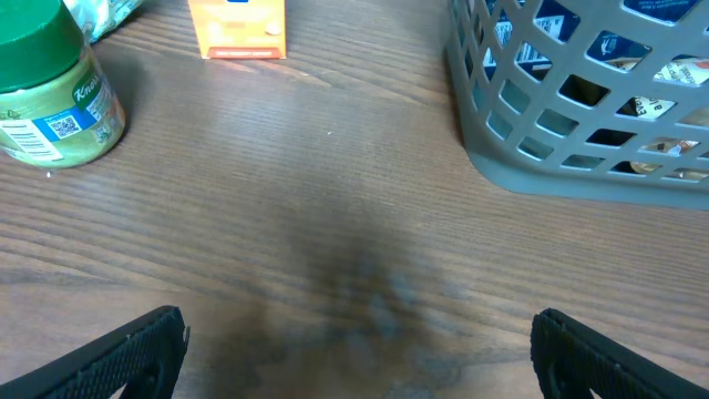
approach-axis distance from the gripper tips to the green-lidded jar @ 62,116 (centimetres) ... 12.0
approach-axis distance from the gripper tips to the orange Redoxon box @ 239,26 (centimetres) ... 23.0
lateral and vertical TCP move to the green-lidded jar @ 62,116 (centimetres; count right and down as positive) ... (-15.8, -2.8)
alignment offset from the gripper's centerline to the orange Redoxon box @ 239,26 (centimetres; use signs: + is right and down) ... (-8.9, -7.1)
